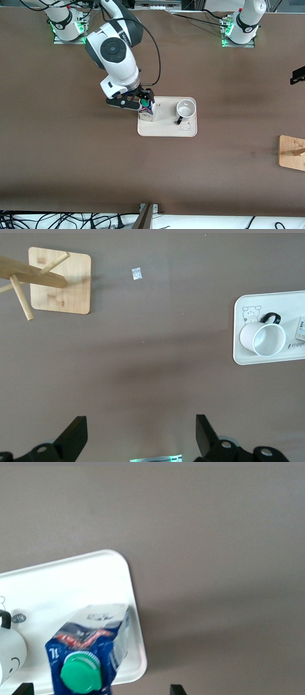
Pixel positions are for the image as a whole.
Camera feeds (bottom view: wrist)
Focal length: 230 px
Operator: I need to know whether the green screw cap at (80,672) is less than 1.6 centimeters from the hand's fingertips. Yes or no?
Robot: no
